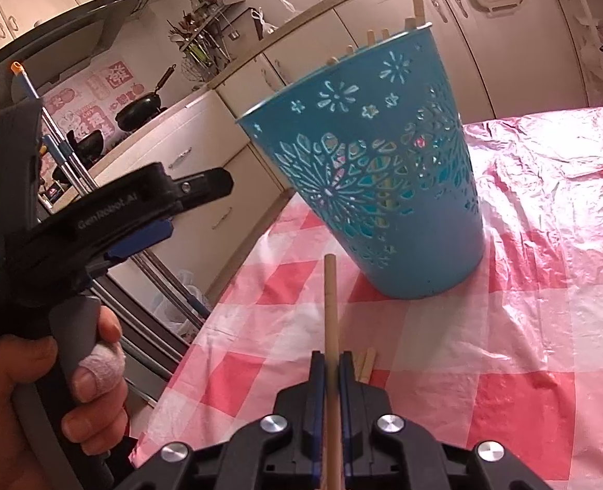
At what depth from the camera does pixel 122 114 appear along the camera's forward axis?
133.4cm

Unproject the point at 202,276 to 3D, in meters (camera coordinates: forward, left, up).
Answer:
(1.305, 0.421, -0.124)

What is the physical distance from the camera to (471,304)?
6.98 inches

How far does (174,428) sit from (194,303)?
0.502 metres

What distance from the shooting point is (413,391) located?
0.155m

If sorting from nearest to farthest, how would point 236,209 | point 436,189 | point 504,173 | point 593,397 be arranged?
point 593,397 < point 436,189 < point 504,173 < point 236,209

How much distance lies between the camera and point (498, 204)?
0.747ft

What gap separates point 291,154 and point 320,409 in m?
0.123

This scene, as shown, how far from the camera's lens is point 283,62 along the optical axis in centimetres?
115.9

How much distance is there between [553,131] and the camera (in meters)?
0.250

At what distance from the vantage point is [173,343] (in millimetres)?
530

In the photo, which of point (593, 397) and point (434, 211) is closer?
point (593, 397)

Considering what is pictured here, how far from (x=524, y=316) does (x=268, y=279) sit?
0.830ft

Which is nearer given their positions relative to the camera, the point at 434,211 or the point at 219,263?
the point at 434,211

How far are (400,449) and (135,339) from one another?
1.758ft

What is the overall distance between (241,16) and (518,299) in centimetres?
196.8

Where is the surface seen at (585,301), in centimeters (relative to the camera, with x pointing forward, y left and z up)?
(12.5, -16.0, -2.6)

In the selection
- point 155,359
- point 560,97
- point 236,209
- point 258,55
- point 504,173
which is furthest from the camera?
point 236,209

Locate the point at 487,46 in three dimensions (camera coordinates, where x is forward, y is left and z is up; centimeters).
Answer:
(75.1, -56.6, 66.9)

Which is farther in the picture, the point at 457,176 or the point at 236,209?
the point at 236,209

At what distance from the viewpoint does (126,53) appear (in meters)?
1.548

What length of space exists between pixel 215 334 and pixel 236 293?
56 millimetres

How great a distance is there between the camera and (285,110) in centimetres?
13.8
